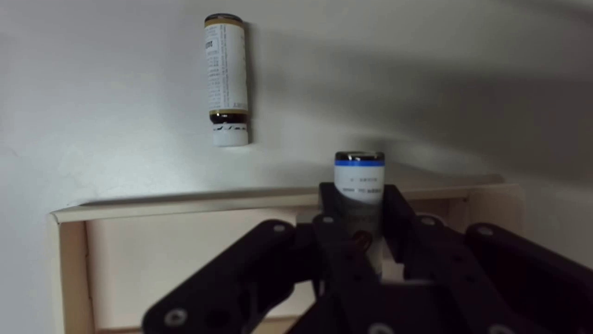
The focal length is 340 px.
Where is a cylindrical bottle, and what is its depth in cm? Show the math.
Pixel: (223, 24)
Edge pixels: (208, 80), (246, 78)
Span in the image = √((246 - 208)² + (80 - 78)²) = 38 px
Actual span ≈ 2.2 cm
Depth = focal length · actual span / span in the image = 340 · 2.2 / 38 = 19.7 cm
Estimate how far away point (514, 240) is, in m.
0.115
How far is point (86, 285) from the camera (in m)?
0.215
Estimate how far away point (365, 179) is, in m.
0.152
